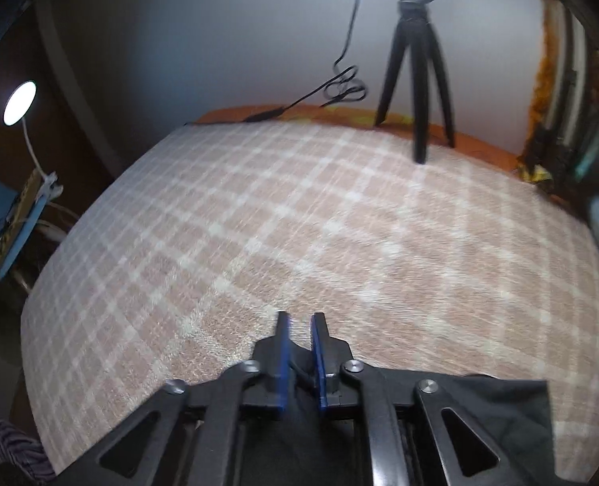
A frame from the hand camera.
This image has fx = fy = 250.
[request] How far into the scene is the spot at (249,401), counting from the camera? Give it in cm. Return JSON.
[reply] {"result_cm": 6}
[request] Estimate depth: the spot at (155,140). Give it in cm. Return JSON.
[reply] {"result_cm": 75}
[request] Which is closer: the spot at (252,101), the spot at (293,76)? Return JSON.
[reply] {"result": "spot at (293,76)"}
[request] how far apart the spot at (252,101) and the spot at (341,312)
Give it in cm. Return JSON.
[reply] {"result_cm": 44}
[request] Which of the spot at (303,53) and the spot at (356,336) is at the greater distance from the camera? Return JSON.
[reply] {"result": "spot at (303,53)"}
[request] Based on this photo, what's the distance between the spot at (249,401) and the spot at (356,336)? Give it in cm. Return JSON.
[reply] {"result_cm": 9}
